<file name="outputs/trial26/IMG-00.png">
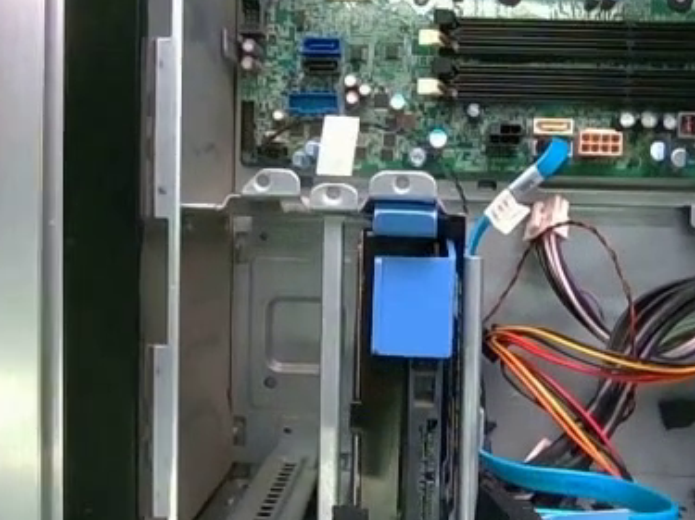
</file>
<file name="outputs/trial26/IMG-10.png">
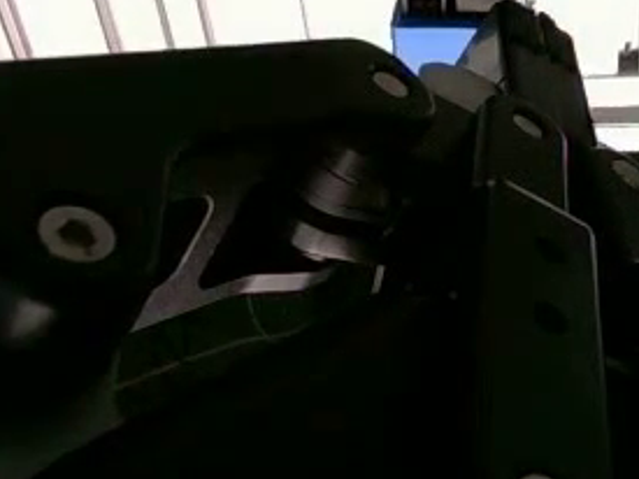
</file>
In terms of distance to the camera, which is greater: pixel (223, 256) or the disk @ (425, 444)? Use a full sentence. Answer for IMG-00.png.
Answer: For pixel (223, 256) versus the disk @ (425, 444), the deeper object is pixel (223, 256).
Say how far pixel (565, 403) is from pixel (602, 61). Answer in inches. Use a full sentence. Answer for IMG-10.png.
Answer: The distance of pixel (565, 403) from pixel (602, 61) is about 11.4 inches.
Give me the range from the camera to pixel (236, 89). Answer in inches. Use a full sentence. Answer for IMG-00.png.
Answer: The estimated depth of pixel (236, 89) from the camera is 13.0 inches.
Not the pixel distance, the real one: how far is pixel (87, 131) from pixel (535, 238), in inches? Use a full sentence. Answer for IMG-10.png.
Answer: The vector from pixel (87, 131) to pixel (535, 238) has a length of 1.8 inches.
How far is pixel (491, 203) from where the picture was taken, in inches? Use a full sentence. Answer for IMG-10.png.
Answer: Relative to the camera, pixel (491, 203) sits at a depth of 3.7 inches.
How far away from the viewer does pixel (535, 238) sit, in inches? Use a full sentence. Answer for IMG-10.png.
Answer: From the lens, pixel (535, 238) is about 3.7 inches away.
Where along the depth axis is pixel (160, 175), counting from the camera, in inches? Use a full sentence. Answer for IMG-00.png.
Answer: Pixel (160, 175) is at a depth of 7.2 inches.
